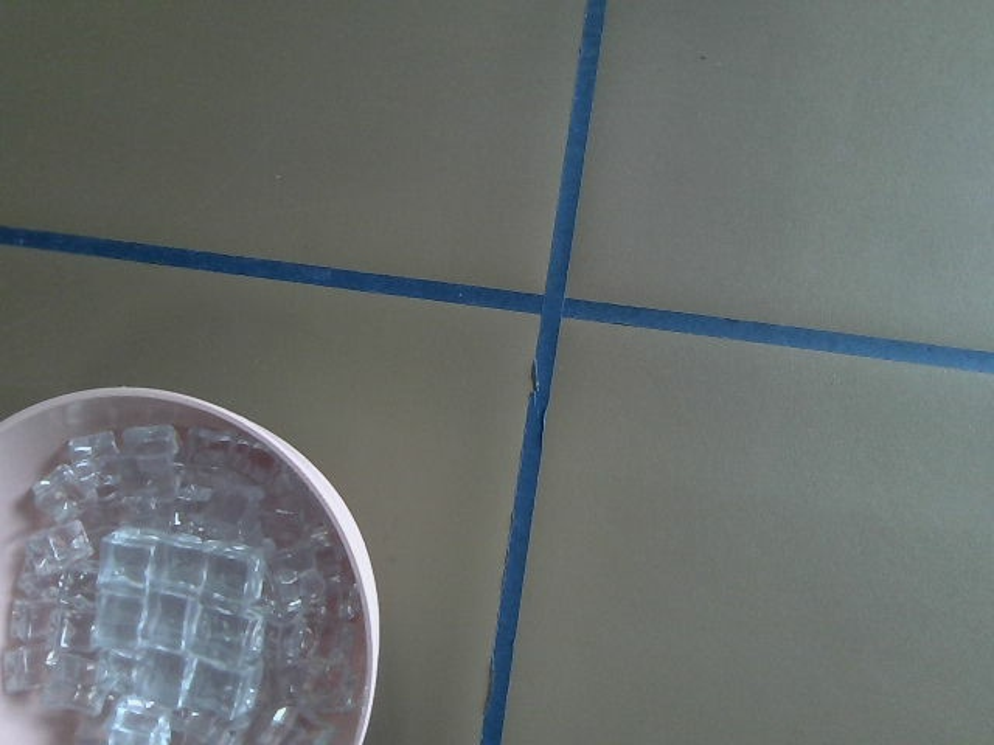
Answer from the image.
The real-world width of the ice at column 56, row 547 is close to 2 centimeters.
